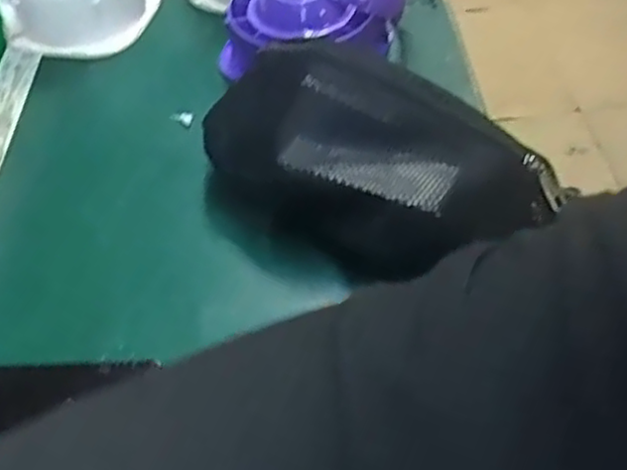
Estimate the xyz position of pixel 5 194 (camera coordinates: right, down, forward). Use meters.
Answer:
(-0.248, -0.032, 0.570)

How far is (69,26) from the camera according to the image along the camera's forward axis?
2.194 ft

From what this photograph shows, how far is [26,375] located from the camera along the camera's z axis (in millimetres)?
433

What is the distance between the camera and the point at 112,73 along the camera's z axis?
670 mm

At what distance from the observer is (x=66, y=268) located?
55.0cm

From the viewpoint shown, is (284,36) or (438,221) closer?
(438,221)

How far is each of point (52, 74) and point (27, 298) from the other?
9.61 inches

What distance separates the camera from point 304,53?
49.8cm

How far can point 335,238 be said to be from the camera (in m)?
0.462

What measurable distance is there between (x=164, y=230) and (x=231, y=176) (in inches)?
3.19

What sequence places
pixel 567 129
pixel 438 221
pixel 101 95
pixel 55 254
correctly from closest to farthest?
pixel 438 221, pixel 55 254, pixel 101 95, pixel 567 129

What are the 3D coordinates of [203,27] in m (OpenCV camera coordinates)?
(-0.109, -0.208, 0.702)

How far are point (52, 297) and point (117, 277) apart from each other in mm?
54

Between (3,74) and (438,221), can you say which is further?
(3,74)

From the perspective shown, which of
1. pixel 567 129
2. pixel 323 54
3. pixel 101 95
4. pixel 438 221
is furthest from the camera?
pixel 567 129

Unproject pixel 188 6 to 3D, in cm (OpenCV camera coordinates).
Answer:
(-12.8, -23.6, 72.6)

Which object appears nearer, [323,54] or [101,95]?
[323,54]

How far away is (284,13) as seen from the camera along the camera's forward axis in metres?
0.589

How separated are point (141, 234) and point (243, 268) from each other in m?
0.105

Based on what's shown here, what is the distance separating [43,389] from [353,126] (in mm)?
257

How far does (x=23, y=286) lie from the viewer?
543mm

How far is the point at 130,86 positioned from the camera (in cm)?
64.9

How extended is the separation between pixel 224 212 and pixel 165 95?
0.180 metres
